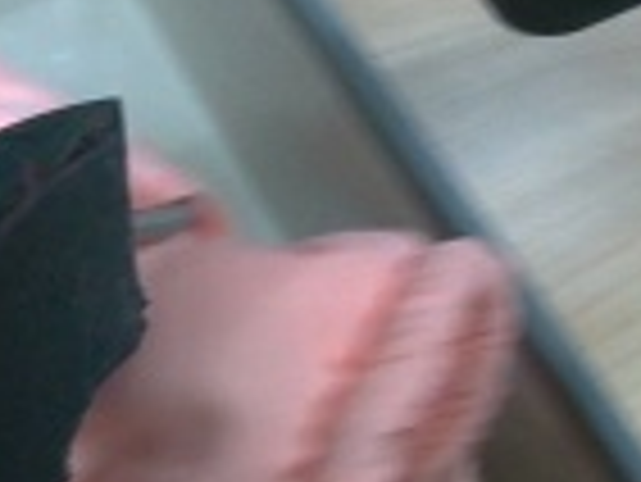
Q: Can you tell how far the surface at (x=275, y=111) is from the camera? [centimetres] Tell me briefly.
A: Maybe 22.8 centimetres.
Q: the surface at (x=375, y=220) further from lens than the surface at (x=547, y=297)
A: no
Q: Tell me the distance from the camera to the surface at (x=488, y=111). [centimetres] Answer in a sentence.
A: I'd say 28.2 centimetres.
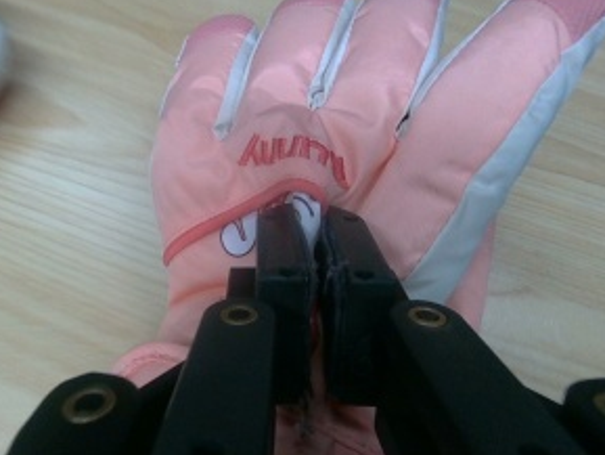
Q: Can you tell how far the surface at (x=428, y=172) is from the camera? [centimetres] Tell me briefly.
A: Maybe 11.8 centimetres.
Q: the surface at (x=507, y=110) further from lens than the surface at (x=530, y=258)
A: no
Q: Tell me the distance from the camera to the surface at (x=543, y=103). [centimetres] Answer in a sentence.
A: I'd say 11.6 centimetres.
